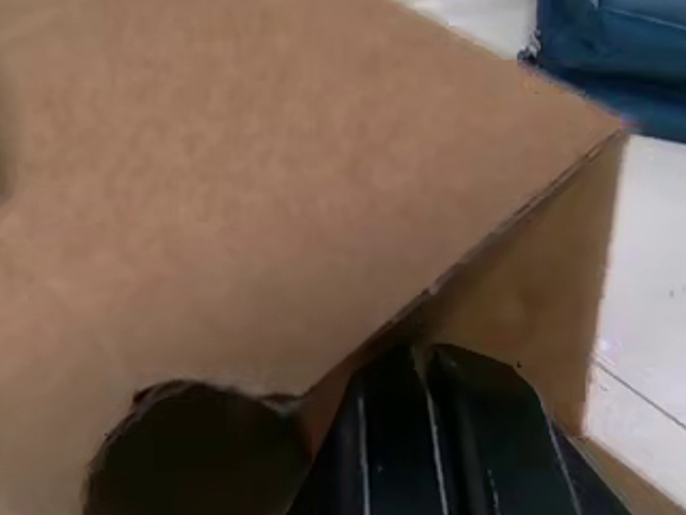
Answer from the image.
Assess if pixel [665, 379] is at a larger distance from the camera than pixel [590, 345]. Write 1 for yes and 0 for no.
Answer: 1
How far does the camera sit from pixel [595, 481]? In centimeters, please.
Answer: 7.1 cm
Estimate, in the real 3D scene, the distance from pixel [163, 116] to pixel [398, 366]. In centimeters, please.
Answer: 4.0 cm
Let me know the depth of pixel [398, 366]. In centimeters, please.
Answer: 8.9 cm
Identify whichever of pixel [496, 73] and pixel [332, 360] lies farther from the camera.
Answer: pixel [496, 73]
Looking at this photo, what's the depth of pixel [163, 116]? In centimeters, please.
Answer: 9.8 cm
